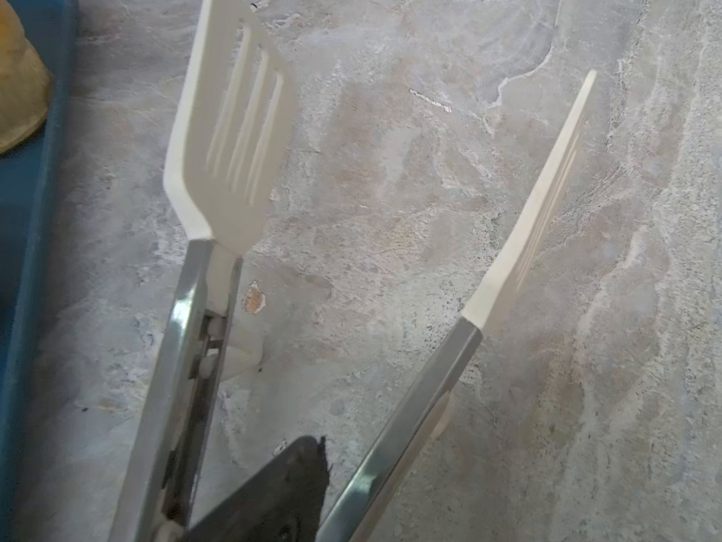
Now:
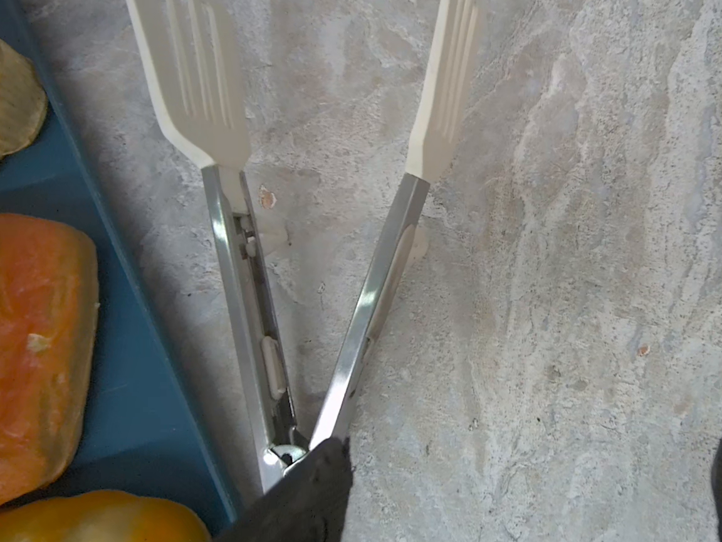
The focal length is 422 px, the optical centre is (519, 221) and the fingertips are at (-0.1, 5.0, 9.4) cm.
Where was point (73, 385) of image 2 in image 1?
out of view
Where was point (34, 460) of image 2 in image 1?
out of view
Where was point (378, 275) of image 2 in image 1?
[387, 453]
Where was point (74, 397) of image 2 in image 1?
out of view
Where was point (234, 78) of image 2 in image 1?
[275, 153]
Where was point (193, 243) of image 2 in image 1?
[129, 334]
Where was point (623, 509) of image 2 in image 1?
out of view
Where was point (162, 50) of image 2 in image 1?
[210, 95]
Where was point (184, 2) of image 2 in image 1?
[257, 61]
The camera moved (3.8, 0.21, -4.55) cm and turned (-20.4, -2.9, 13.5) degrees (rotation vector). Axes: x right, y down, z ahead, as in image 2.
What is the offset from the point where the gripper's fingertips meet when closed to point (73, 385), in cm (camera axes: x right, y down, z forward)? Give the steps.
In image 1: out of view, so can't triangulate
Estimated depth ~ 18.0 cm
Right of the camera ~ -19.1 cm
Down from the camera ~ 6.5 cm
From the fingertips = (right, down, depth) - fingertips = (-19.1, 6.5, 18.0) - (-0.1, 5.0, 9.4) = (-19.0, 1.5, 8.6) cm
Between the fingers? no
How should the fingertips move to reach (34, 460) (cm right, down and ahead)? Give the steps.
In image 1: out of view, so can't triangulate
Estimated depth ~ 16.8 cm
Right of the camera ~ -19.4 cm
Down from the camera ~ 8.9 cm
From the fingertips = (right, down, depth) - fingertips = (-19.4, 8.9, 16.8) - (-0.1, 5.0, 9.4) = (-19.3, 3.9, 7.4) cm
Between the fingers? no
